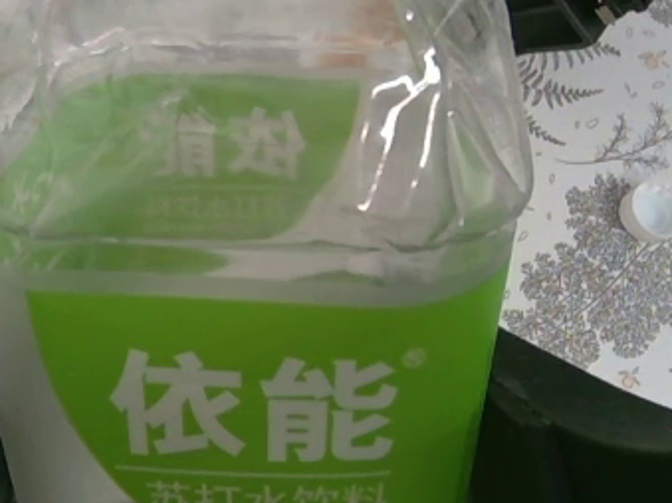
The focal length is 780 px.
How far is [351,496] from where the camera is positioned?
79mm

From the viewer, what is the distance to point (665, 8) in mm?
474

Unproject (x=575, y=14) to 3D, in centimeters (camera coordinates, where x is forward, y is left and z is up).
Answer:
(35.8, -10.8, 10.8)

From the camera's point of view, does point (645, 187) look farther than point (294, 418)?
Yes

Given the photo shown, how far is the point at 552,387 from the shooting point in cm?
9.0

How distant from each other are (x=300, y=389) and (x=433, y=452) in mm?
17

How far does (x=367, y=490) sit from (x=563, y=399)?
2.3cm

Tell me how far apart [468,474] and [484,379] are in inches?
0.48

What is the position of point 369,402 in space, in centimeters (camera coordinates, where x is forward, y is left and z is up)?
(7.4, -0.3, -1.4)

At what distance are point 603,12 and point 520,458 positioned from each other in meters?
0.322

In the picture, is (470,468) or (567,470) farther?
(470,468)

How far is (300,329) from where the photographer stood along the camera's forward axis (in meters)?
0.070

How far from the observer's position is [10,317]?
0.231 feet

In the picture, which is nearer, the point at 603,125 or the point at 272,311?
the point at 272,311

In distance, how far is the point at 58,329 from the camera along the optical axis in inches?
2.71

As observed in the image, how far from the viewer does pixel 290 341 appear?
70 mm

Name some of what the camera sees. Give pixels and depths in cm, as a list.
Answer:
- green-labelled bottle (250, 355): 7.0 cm

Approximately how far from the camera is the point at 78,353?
69mm
